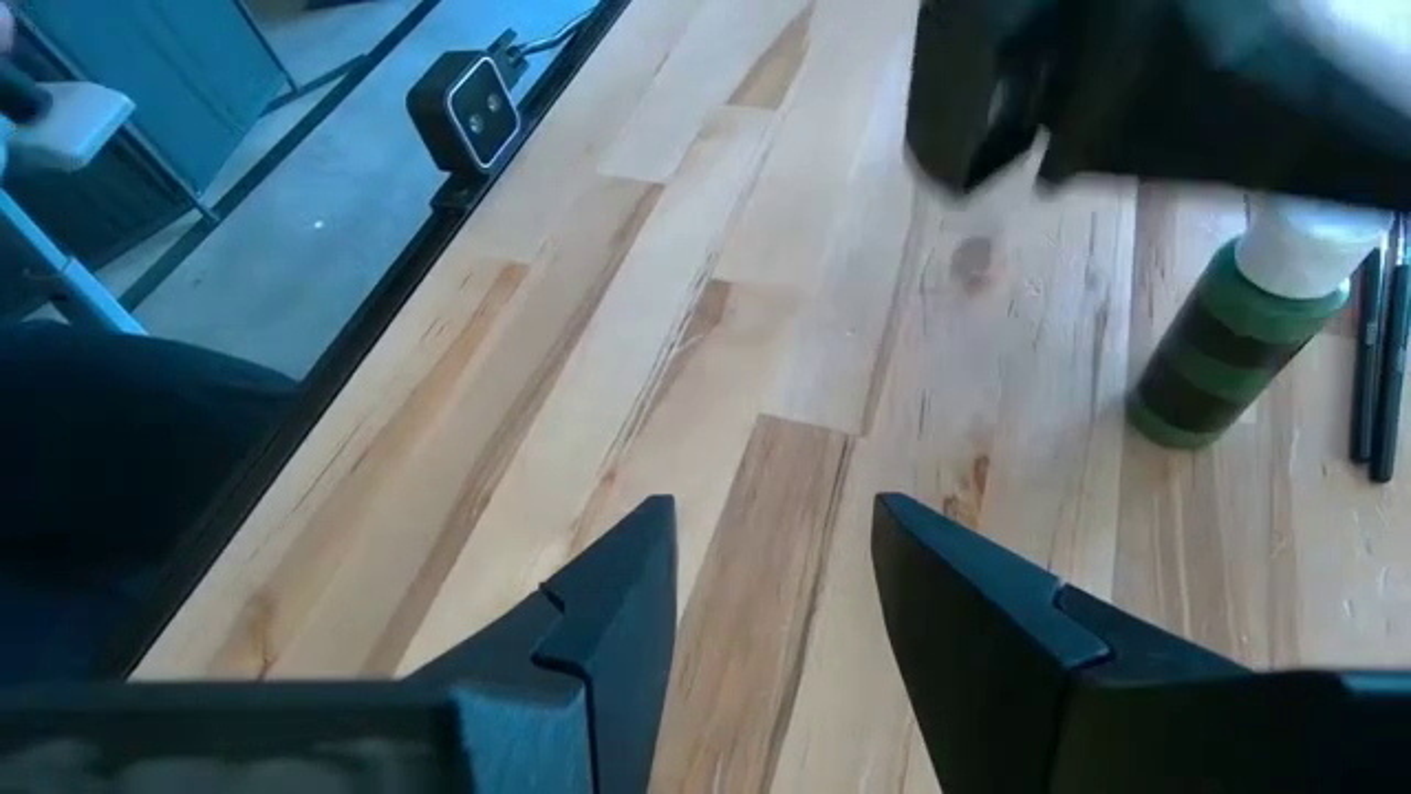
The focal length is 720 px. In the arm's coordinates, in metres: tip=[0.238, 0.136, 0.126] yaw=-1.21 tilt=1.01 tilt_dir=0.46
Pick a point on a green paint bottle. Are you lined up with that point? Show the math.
Green paint bottle: at (1271, 290)
Spot straight below the gripper: (825, 720)
Offset right in the picture ≈ 0.133 m
Offset up in the picture ≈ 0.089 m
Picture right, in the arm's axes = (cos(yaw), sin(yaw)) = (cos(-1.21), sin(-1.21)) = (0.353, -0.936)
Picture up, in the arm's axes = (-sin(yaw), cos(yaw)) = (0.936, 0.353)
Move = offset right * picture right + offset up * picture up = 0.133 * (0.353, -0.936) + 0.089 * (0.936, 0.353) = (0.130, -0.093) m
Target = tip + move = (0.238, 0.136) + (0.130, -0.093) = (0.368, 0.043) m
Distance to move = sqrt(0.130^2 + (-0.093)^2) = 0.160 m
Lined up (within 0.02 m)? 0.160 >= 0.02, so no
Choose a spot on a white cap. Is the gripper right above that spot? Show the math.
White cap: at (1310, 239)
Spot straight below the gripper: (825, 720)
Offset right in the picture ≈ 0.134 m
Offset up in the picture ≈ 0.088 m
Picture right, in the arm's axes = (cos(yaw), sin(yaw)) = (cos(-1.21), sin(-1.21)) = (0.353, -0.936)
Picture up, in the arm's axes = (-sin(yaw), cos(yaw)) = (0.936, 0.353)
Move = offset right * picture right + offset up * picture up = 0.134 * (0.353, -0.936) + 0.088 * (0.936, 0.353) = (0.130, -0.094) m
Target = tip + move = (0.238, 0.136) + (0.130, -0.094) = (0.368, 0.042) m
Distance to move = sqrt(0.130^2 + (-0.094)^2) = 0.160 m
Lined up (within 0.02 m)? 0.160 >= 0.02, so no
